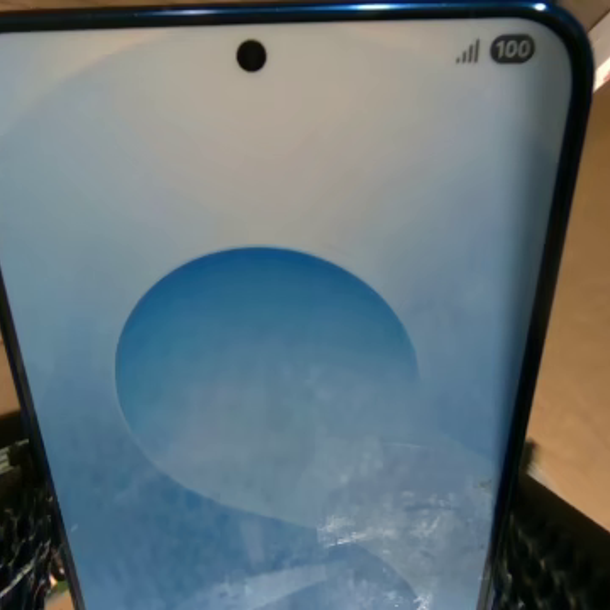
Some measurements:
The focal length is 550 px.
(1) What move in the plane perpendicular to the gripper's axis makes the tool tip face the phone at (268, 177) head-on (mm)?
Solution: left: 0, up: 57
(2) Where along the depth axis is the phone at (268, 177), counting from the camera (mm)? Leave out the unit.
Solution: 68
